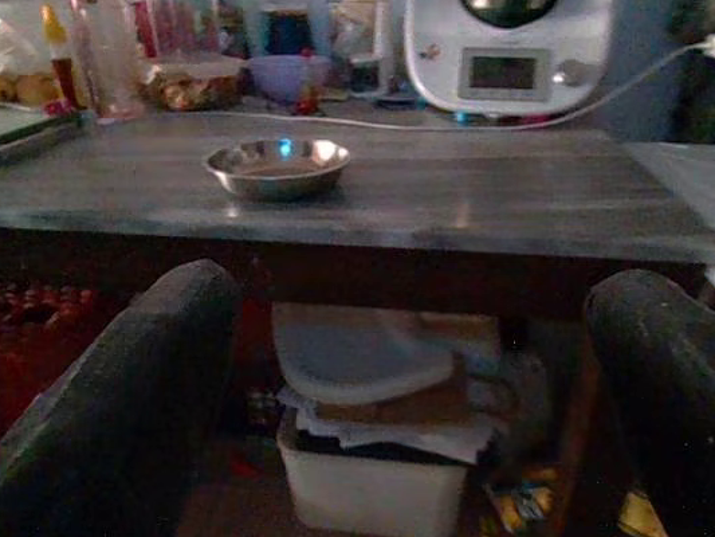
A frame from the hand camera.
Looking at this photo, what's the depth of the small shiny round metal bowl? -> 54.3 cm
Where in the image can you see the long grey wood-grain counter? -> [479, 195]
